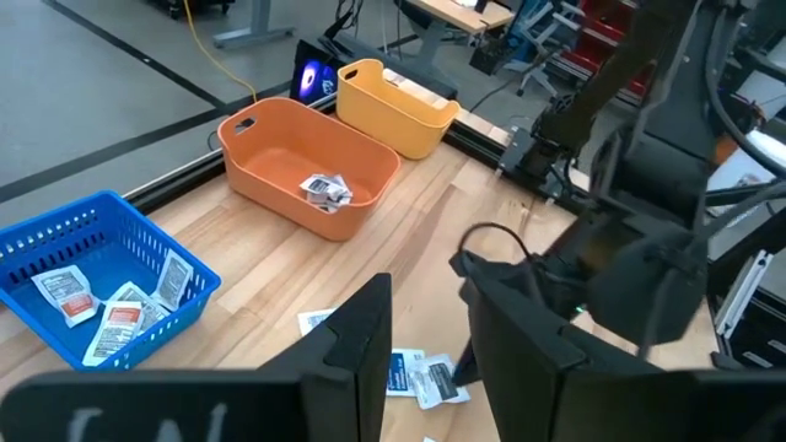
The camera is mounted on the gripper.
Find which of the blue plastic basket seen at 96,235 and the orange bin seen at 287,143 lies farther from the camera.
The orange bin
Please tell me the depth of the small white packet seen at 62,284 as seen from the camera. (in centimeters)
34.6cm
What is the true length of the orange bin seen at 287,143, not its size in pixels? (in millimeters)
218mm
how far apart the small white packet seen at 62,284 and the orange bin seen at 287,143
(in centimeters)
31.4cm
